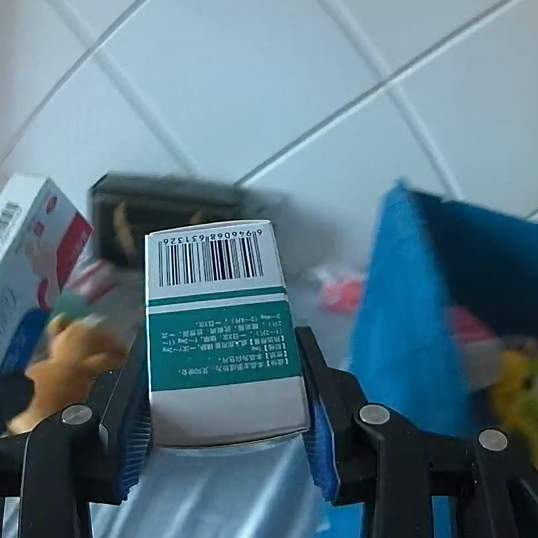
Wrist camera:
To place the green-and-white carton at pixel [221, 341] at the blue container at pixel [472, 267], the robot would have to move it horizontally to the right in the image.
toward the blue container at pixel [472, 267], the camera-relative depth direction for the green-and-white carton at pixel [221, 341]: farther
